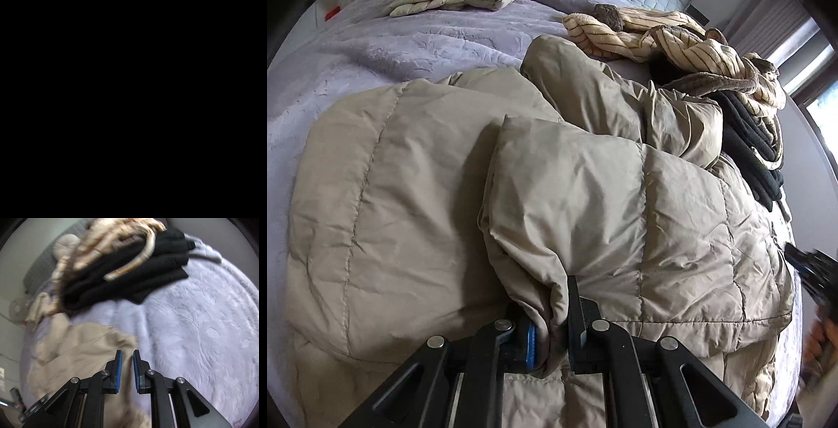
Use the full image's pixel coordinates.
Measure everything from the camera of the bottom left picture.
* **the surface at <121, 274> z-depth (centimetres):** 20.6
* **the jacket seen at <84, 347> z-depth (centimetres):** 16.3
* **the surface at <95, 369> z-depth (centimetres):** 14.5
